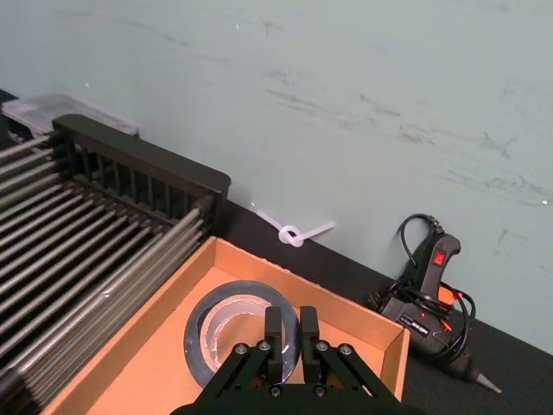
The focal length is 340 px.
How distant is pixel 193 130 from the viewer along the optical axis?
1.404ft

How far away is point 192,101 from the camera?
408 millimetres

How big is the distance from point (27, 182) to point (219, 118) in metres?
0.218

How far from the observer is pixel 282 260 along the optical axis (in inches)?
15.20

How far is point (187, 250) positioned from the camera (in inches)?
12.69

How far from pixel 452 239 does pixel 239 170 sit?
249 mm

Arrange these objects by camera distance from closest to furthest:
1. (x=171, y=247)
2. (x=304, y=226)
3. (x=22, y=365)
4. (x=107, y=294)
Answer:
(x=22, y=365), (x=107, y=294), (x=171, y=247), (x=304, y=226)

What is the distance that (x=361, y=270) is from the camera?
0.395 m

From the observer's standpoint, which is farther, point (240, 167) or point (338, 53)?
point (240, 167)

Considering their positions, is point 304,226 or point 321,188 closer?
point 321,188

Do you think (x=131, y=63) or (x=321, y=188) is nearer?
(x=321, y=188)

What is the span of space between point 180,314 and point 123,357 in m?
0.061

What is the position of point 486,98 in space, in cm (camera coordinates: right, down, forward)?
(16.2, -8.9, 26.3)

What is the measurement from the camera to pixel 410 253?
0.341 meters

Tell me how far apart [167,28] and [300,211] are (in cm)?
25.5

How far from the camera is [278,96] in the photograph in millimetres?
348

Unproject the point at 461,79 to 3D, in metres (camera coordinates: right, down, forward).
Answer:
(0.144, -0.104, 0.264)

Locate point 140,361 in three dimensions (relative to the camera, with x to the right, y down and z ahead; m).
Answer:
(-0.110, 0.119, 0.269)

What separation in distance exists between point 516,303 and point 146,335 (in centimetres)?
34.8

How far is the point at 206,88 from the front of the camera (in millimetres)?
388

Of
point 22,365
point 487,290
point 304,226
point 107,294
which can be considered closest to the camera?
point 22,365

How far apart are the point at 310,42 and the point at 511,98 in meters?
0.170

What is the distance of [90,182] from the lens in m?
0.401
